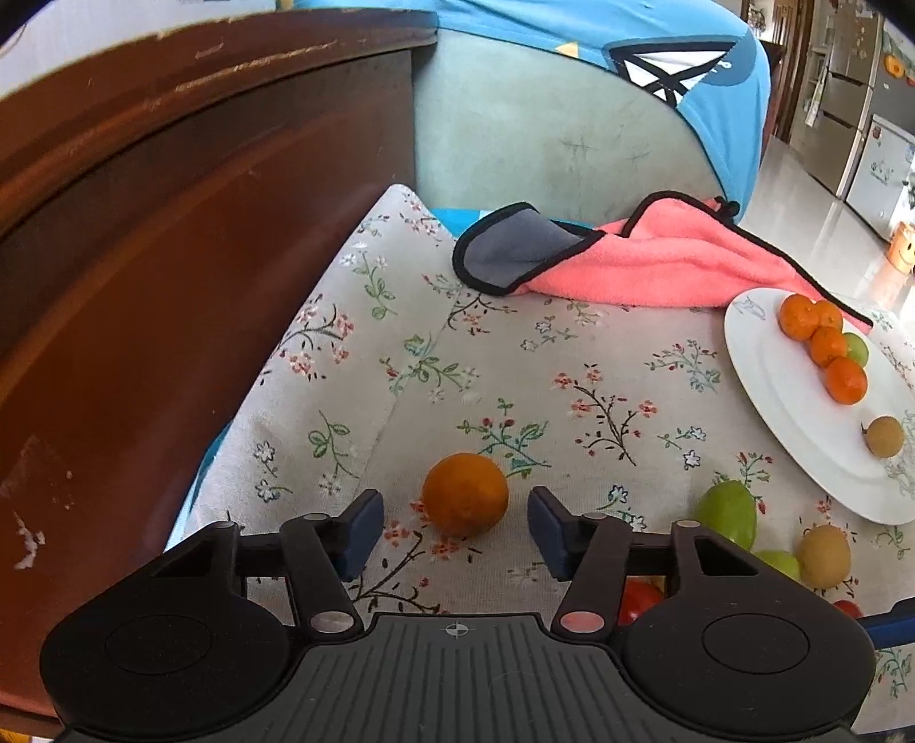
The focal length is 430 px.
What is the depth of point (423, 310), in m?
0.244
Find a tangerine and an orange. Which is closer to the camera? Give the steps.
Tangerine: pixel (799, 318), depth ≈ 22.5 cm
Orange: pixel (465, 491), depth ≈ 14.6 cm
Depths: 14.6 < 22.5
Answer: orange
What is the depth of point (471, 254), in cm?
27.5
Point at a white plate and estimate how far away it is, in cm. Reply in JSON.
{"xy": [818, 429], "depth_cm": 18.6}
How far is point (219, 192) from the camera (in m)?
0.127
